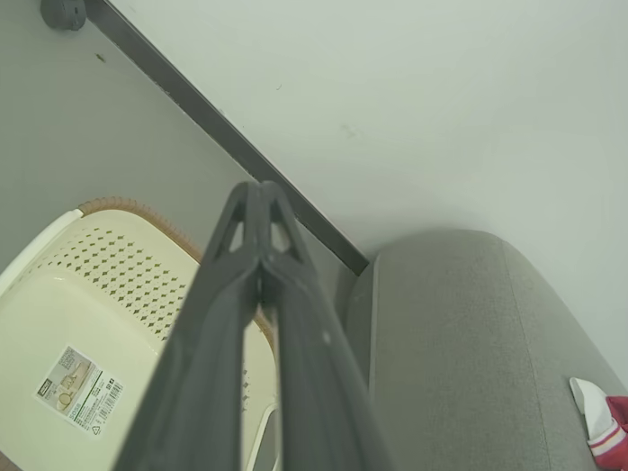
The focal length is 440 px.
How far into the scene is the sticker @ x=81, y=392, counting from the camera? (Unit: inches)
Depth: 17.8 in.
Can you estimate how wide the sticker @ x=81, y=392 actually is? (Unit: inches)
3.1 in or so.
